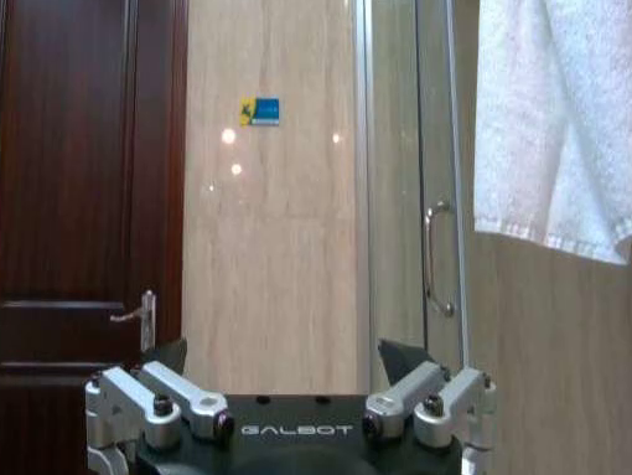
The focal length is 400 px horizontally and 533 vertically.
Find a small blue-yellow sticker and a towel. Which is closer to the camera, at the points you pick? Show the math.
Small blue-yellow sticker: at (257, 110), depth ≈ 118.7 cm
Towel: at (565, 73), depth ≈ 48.5 cm
Depths: 48.5 < 118.7
Closer: towel
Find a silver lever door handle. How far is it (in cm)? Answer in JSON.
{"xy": [441, 207], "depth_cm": 74.3}
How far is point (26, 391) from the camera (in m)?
1.175
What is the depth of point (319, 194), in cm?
117.1
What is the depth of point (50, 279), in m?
1.209
